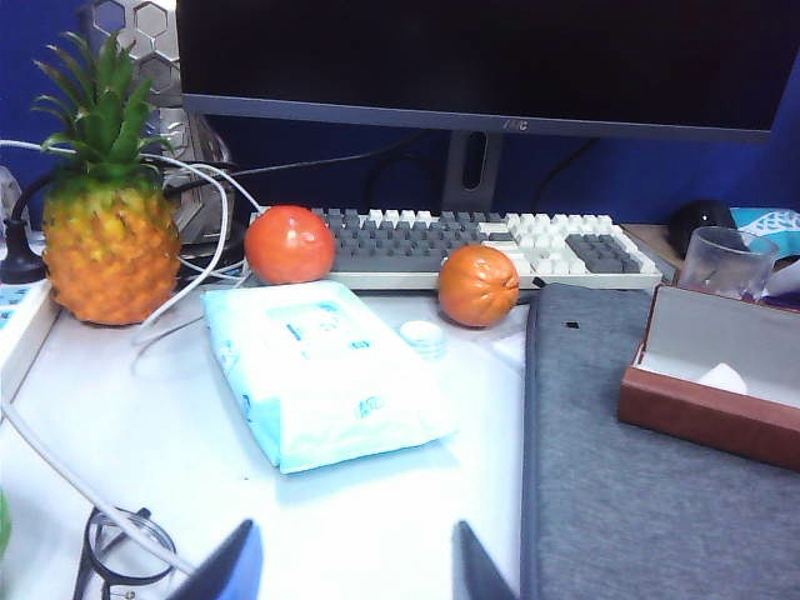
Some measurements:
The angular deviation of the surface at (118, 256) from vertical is 6°.
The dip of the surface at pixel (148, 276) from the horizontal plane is 87°.
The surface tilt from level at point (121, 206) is 61°.
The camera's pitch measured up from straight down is 64°.
